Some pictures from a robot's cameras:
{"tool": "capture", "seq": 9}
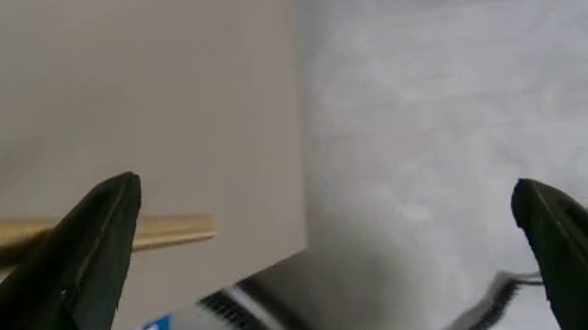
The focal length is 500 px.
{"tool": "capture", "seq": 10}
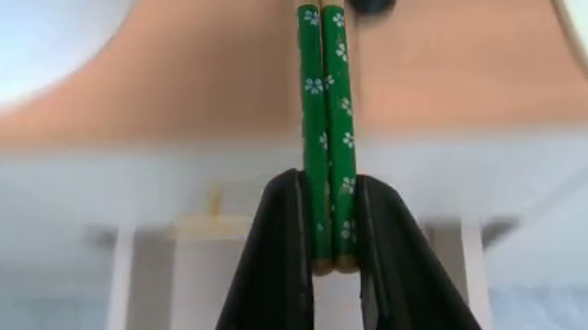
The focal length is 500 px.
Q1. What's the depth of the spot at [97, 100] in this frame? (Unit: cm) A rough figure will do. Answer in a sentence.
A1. The depth of the spot at [97, 100] is 22 centimeters.

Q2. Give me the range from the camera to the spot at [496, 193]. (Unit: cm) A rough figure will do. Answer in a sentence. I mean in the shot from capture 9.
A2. The depth of the spot at [496, 193] is 72 centimeters.

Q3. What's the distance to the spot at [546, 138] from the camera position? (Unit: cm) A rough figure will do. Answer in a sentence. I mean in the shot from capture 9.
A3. Relative to the camera, the spot at [546, 138] sits at a depth of 73 centimeters.

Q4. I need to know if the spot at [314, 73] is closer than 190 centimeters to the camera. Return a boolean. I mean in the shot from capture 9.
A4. True

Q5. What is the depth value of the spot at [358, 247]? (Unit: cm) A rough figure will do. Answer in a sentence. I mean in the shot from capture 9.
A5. The camera is separated from the spot at [358, 247] by 75 centimeters.

